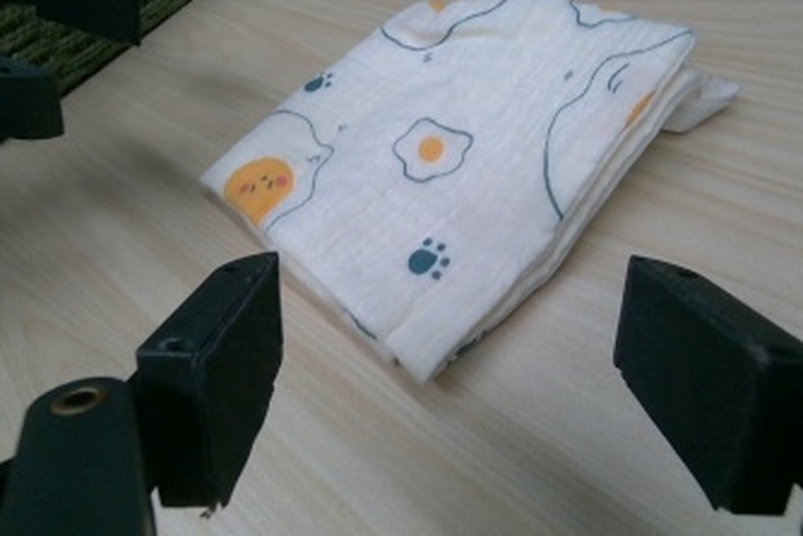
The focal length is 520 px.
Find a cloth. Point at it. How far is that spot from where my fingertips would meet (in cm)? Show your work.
Where the fingertips would meet: pixel (439, 278), depth ≈ 11.2 cm
Cloth: pixel (421, 179), depth ≈ 19.8 cm
Ahead = object depth - fingertip depth = 19.8 - 11.2 = 8.6 cm
Right of the fingertips ≈ 0.0 cm
Down from the fingertips ≈ -3.2 cm
Total distance = √(ahead² + right² + down²) = √(8.6² + 0.0² + (-3.2)²) = 9.2 cm
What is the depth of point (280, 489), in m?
0.160
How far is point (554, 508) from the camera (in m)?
0.138
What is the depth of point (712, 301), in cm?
7.5
